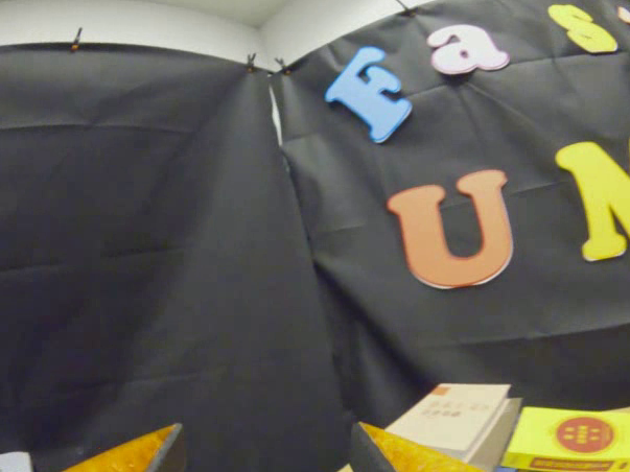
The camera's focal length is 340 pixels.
What is the distance between the camera and the spot at <458, 90>? Give it in centimetres. Roughly is fine. Write numbers in words.
eighty-two centimetres
What is the distance between the camera and the spot at <297, 96>? Give it in centimetres. Roughly is fine. Write numbers in words.
one hundred sixteen centimetres
What is the distance between the camera and the spot at <337, 404>? Give it in centimetres. Roughly is fine. Write numbers in words.
ninety-six centimetres
What is the distance between the camera and the spot at <126, 345>? Give it in centimetres. Roughly is fine. Write numbers in words.
sixty-eight centimetres
What is the distance between the camera and the spot at <536, 322>? Give it in centimetres. Roughly is fine. Write numbers in words.
sixty-six centimetres
What is the distance between the camera and the spot at <328, 345>? Give it in centimetres. Roughly is fine. Write numbers in words.
one hundred centimetres
i need the depth for the spot at <218, 33>
Give it in centimetres. Roughly is fine. Write numbers in words.
one hundred thirty-three centimetres
